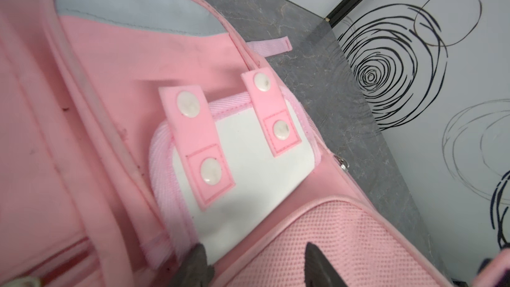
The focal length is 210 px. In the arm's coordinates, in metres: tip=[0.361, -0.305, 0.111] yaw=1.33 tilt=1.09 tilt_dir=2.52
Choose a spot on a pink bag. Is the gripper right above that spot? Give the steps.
Pink bag: at (68, 111)
Going straight down, the gripper lands at: (232, 255)
Offset right in the image ≈ -0.086 m
Offset up in the image ≈ 0.056 m
Image right, in the arm's axes = (cos(yaw), sin(yaw)) = (cos(1.33), sin(1.33)) = (0.238, 0.971)
Image up, in the arm's axes = (-sin(yaw), cos(yaw)) = (-0.971, 0.238)
Move = offset right × image right + offset up × image up = -0.086 × (0.238, 0.971) + 0.056 × (-0.971, 0.238) = (-0.075, -0.070) m
Target = tip + move = (0.361, -0.305) + (-0.075, -0.070) = (0.286, -0.375) m
Distance to move = √((-0.075)² + (-0.070)²) = 0.103 m
Lined up (within 0.02 m)? 0.103 ≥ 0.02, so no
